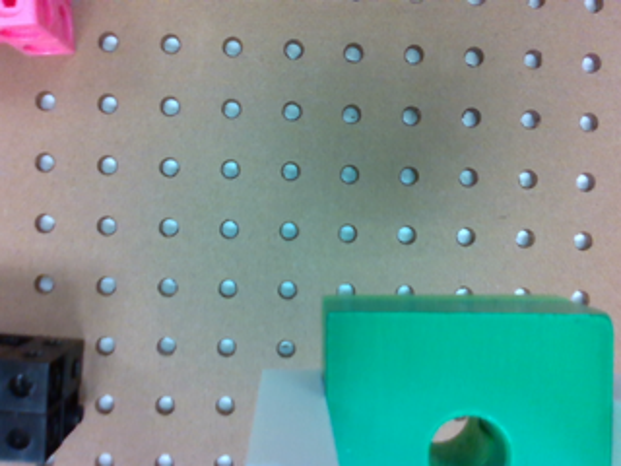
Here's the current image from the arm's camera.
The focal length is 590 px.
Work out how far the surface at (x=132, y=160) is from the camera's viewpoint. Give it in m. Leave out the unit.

0.249

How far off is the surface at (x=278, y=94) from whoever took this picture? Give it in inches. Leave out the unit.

9.9

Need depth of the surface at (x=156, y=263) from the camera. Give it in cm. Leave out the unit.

25.2

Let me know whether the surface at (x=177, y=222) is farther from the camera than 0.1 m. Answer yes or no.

yes

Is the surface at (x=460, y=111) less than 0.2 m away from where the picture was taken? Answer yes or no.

no

